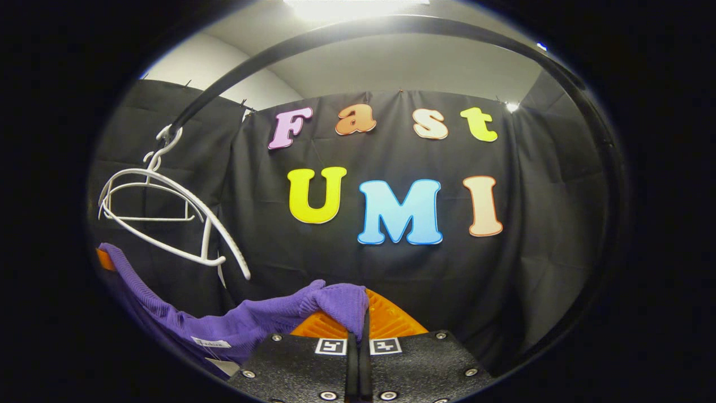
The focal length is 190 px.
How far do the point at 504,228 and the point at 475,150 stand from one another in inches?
19.58

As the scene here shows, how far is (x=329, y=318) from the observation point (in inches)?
3.58

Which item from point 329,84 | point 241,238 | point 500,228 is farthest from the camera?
point 329,84

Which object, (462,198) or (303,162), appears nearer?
(462,198)

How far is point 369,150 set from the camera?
36.10 inches

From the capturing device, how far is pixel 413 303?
2.281ft

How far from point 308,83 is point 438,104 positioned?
7.330ft

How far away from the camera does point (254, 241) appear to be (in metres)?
0.863

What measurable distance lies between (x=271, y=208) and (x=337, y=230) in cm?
39.2

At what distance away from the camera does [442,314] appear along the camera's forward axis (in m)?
0.660

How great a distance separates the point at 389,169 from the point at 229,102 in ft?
4.503

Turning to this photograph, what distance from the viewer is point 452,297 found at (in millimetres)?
674

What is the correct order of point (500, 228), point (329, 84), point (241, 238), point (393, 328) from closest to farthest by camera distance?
1. point (393, 328)
2. point (500, 228)
3. point (241, 238)
4. point (329, 84)

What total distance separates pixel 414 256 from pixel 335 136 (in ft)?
2.706

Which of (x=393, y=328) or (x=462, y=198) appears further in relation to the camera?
(x=462, y=198)

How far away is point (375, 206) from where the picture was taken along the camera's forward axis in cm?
82.5

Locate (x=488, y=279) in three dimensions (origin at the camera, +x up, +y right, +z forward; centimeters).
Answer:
(-44.0, 65.6, 66.2)

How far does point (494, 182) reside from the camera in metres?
0.752

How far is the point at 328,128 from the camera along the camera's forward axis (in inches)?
39.19

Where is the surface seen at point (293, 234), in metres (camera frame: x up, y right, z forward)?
(-0.184, -0.319, 0.845)

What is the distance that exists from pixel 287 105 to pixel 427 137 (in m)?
0.989

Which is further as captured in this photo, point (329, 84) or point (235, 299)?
point (329, 84)

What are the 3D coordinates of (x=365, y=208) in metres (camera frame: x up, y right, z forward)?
(-0.034, 0.036, 0.828)
